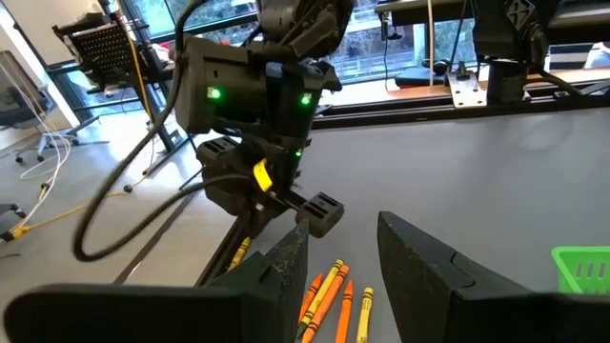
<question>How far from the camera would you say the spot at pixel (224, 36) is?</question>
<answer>316.2 centimetres</answer>
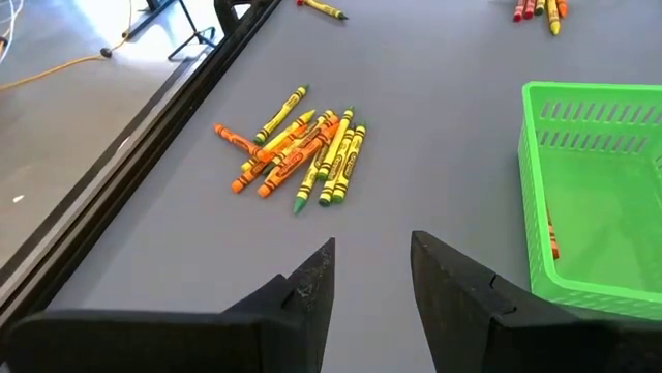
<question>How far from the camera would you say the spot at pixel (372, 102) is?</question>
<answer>33.0 centimetres</answer>
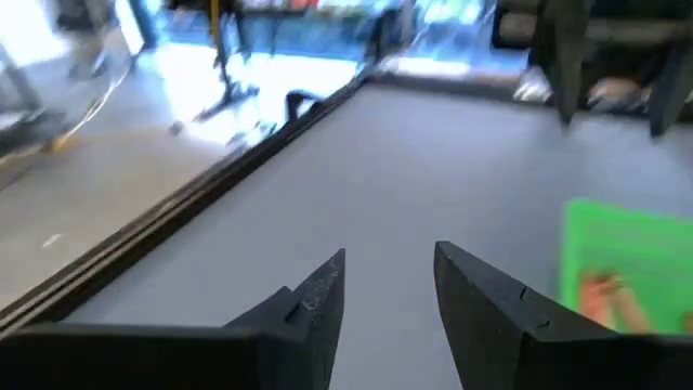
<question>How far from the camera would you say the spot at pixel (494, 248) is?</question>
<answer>32.5 centimetres</answer>
